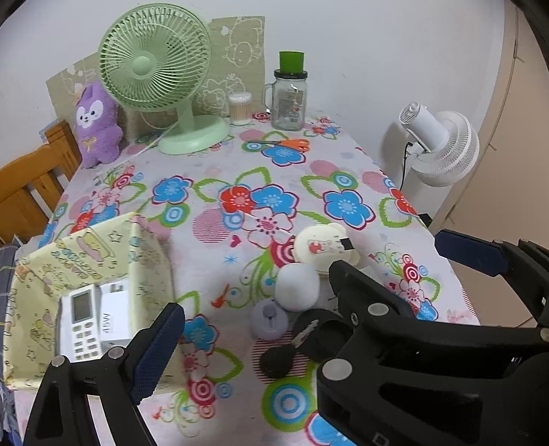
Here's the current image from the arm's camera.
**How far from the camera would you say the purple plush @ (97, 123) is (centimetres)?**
37.5cm

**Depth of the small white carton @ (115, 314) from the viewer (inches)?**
7.0in

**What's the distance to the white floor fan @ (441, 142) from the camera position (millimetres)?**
541mm

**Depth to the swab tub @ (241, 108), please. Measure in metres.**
0.491m

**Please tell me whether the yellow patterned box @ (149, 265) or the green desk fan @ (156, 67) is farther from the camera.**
The green desk fan

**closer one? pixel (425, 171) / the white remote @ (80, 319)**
The white remote @ (80, 319)

